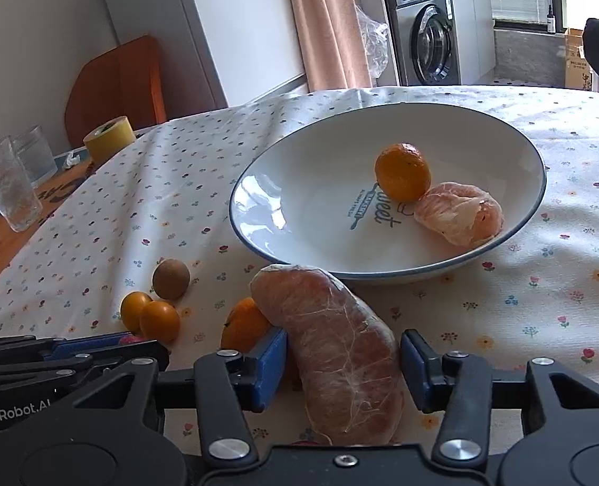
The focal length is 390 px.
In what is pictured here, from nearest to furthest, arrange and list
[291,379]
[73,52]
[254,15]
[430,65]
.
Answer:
[291,379], [254,15], [73,52], [430,65]

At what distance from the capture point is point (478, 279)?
20.0 centimetres

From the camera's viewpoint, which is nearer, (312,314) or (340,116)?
(312,314)

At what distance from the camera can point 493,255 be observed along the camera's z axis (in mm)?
210

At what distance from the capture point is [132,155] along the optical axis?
507 millimetres

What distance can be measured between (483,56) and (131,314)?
257.8 cm

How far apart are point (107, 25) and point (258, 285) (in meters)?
1.440

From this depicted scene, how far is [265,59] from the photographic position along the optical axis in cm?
107.1

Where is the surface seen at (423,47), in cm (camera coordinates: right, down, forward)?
(54.9, -90.4, 158.7)

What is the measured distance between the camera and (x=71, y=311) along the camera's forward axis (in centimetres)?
27.9

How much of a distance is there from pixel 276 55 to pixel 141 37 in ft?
1.430

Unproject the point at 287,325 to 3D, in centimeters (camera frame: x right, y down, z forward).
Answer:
(-0.5, 3.4, 16.3)

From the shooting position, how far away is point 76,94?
1134 millimetres

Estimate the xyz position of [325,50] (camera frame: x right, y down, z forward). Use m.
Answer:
(0.072, -0.615, 1.153)

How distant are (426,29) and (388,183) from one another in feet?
5.558

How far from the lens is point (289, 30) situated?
3.602 ft

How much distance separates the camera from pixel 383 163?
0.253 metres

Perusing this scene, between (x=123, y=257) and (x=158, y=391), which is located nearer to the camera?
(x=158, y=391)

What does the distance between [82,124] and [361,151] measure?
47.35 inches

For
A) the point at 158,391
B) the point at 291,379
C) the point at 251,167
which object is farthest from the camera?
the point at 251,167

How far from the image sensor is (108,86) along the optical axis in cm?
109.4

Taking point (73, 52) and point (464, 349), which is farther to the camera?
point (73, 52)

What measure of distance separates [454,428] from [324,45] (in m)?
1.272
